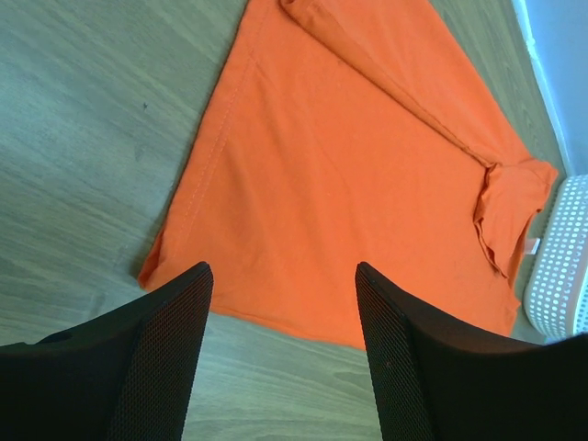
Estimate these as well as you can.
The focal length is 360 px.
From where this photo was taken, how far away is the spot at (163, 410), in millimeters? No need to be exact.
97
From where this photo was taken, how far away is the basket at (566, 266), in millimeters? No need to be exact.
617
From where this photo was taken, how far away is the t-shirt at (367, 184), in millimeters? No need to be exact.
331
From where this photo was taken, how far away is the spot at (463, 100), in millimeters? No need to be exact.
411
